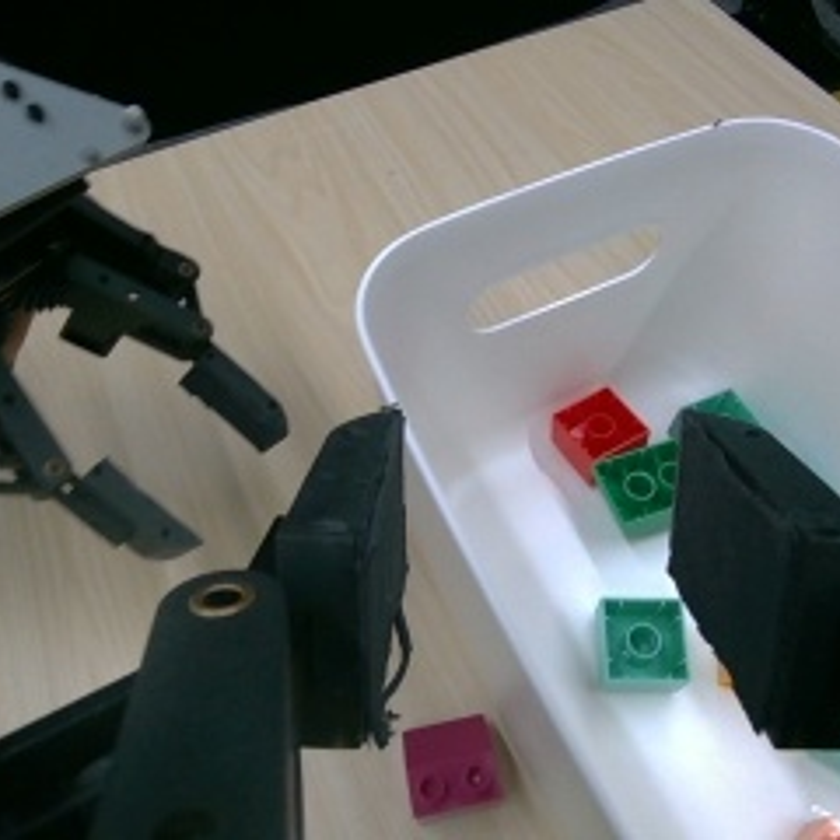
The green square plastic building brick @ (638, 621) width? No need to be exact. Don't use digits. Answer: Three centimetres
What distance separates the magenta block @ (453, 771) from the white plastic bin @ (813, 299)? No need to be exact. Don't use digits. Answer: Twenty-two centimetres
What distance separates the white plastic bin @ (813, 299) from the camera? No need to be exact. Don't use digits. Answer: Twenty-nine centimetres
